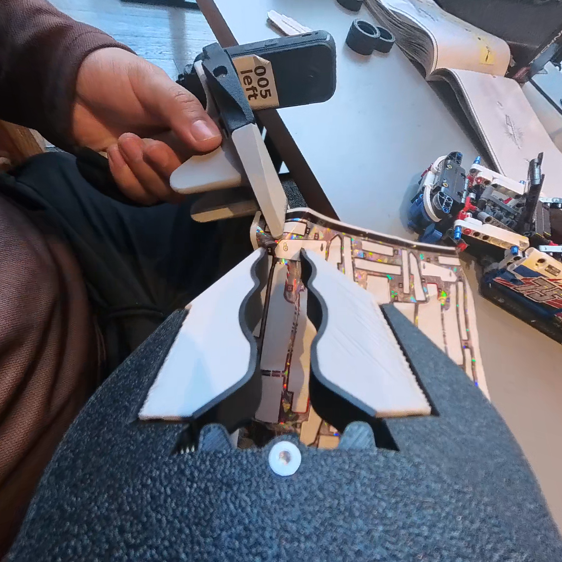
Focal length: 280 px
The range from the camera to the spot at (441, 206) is 23 cm.
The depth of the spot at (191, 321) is 9 cm.
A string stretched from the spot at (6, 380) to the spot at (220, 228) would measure 23 cm.
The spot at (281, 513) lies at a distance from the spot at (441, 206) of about 25 cm.
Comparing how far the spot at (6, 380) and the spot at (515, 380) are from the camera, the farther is the spot at (515, 380).
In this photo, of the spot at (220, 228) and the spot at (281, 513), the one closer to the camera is the spot at (281, 513).
